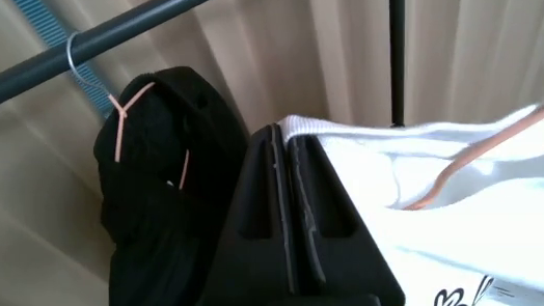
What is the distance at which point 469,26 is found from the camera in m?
0.822

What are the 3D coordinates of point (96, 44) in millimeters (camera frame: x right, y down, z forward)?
(-163, -101, 302)

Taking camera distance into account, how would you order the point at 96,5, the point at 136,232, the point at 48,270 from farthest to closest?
the point at 48,270 > the point at 96,5 > the point at 136,232

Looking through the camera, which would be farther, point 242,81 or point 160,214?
point 242,81

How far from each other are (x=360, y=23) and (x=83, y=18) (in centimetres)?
51.4

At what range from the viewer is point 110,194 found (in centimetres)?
31.1

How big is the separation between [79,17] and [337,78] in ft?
1.753

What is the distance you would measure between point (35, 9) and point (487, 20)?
93.1cm

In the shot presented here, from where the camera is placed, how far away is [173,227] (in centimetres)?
34.6

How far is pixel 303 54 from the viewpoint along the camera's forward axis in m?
0.704

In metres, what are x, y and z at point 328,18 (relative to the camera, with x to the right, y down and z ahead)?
(0.110, -0.265, 0.664)

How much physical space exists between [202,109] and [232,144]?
6.9 centimetres

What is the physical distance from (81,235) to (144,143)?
0.378 metres

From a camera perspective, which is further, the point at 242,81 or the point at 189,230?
the point at 242,81

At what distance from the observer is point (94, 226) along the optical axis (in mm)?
673

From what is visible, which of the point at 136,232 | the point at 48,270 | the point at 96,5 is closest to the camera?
the point at 136,232

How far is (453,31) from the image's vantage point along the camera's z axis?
0.813 metres

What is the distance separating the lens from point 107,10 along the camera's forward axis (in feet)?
1.565

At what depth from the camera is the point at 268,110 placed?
0.780 metres

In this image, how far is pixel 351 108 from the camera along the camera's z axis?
34.69 inches

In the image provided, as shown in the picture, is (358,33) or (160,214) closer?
(160,214)

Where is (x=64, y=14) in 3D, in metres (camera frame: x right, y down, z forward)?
(-0.286, -0.192, 0.447)

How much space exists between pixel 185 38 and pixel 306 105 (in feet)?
1.146
